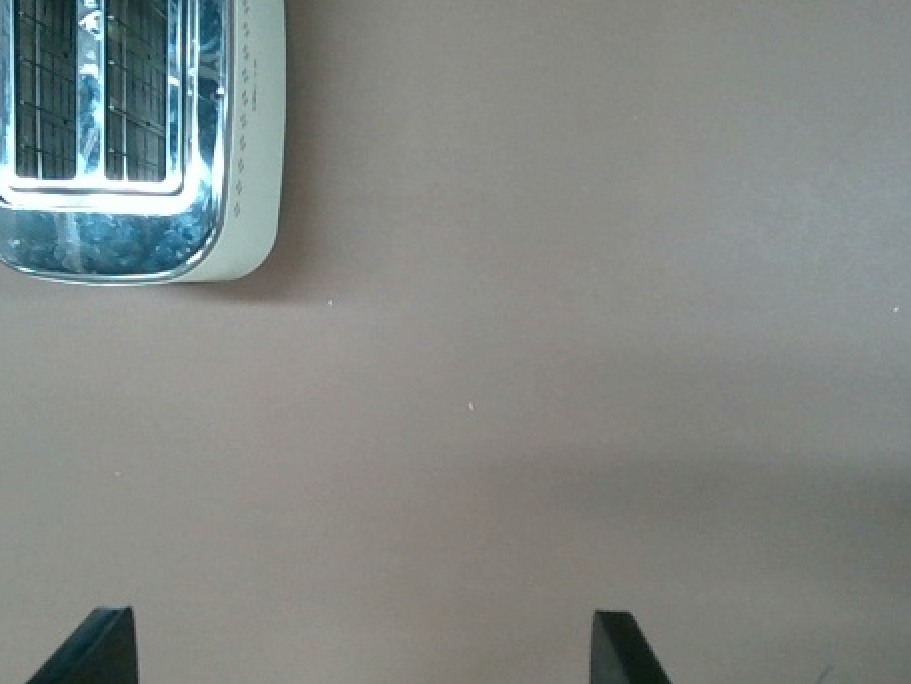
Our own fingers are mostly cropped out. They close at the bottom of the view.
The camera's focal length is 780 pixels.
Am I, at my fingertips, closer than 0.72 m to the toaster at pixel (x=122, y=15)? Yes
